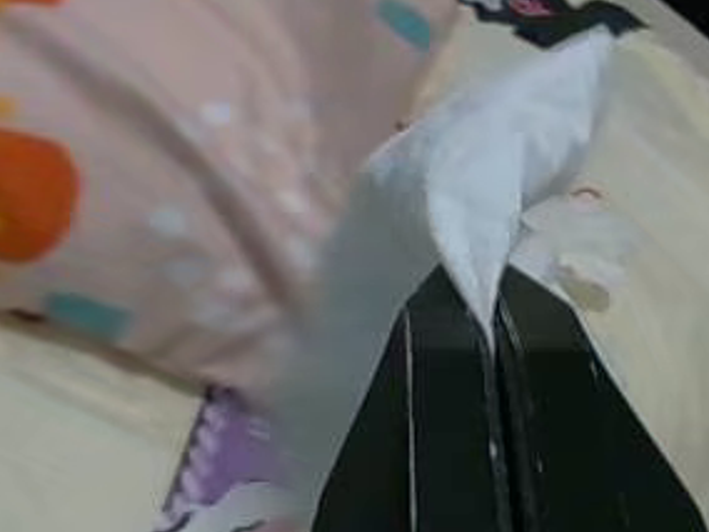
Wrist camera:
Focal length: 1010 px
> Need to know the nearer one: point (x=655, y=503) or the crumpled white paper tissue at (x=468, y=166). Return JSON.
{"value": "point (x=655, y=503)"}
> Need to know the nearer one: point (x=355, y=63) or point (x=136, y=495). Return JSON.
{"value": "point (x=136, y=495)"}
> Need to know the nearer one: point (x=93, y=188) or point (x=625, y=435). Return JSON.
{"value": "point (x=625, y=435)"}
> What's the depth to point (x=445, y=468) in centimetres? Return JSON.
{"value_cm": 7.8}
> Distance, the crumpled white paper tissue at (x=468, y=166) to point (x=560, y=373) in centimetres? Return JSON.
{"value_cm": 3.3}
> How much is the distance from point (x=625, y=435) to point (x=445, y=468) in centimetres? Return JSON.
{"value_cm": 1.5}
